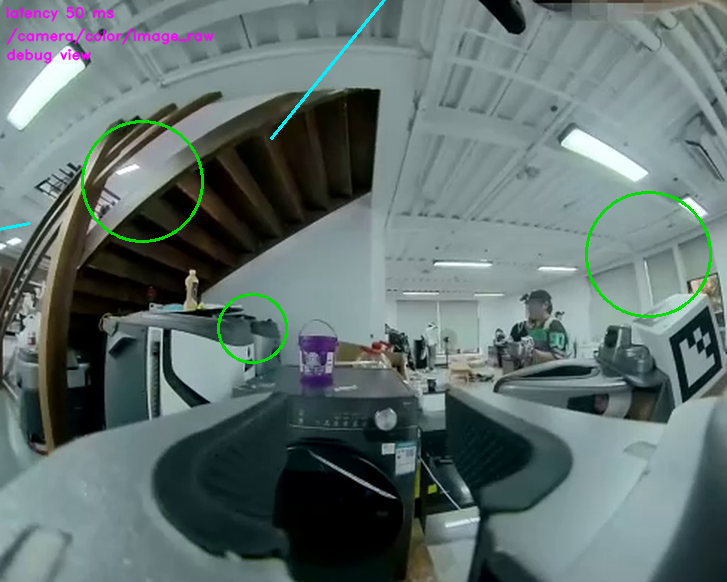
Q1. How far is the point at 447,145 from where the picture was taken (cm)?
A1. 173 cm

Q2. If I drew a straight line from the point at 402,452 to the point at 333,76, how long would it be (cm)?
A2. 172 cm

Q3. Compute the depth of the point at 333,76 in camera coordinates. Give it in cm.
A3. 94 cm

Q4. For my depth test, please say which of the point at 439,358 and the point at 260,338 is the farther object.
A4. The point at 439,358

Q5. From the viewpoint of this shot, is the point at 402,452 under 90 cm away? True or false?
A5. True

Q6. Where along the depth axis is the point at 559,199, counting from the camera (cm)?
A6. 219 cm

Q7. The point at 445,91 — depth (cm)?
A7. 121 cm

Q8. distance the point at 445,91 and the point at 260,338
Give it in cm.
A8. 221 cm

